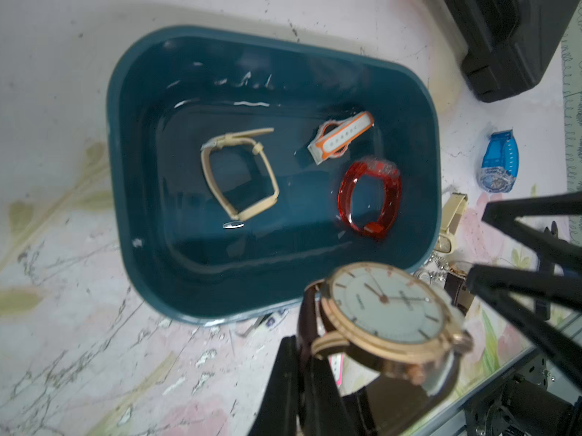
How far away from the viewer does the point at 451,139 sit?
0.314 metres

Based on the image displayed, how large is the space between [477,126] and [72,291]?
47.2 cm

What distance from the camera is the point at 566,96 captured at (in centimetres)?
46.1

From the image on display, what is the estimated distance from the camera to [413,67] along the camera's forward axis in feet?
0.928

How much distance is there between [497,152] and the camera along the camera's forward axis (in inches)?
12.48

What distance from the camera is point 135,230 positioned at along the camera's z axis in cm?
14.4

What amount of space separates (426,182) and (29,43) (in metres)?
0.311

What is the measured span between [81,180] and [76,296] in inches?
3.02

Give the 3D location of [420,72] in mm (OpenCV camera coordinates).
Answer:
(157, -165, 288)

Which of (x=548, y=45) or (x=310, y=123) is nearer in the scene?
(x=310, y=123)

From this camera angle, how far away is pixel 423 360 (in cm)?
6.5

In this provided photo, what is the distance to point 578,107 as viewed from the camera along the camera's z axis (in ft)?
1.479

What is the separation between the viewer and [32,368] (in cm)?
17.2

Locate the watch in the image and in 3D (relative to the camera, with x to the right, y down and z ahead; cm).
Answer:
[386, 314], at (2.9, 2.7, 7.3)

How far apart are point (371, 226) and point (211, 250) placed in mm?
159

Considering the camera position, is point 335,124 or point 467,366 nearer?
point 335,124

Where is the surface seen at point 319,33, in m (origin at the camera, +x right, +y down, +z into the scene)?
(0.028, -0.169, 0.236)

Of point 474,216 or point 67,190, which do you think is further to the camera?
point 474,216
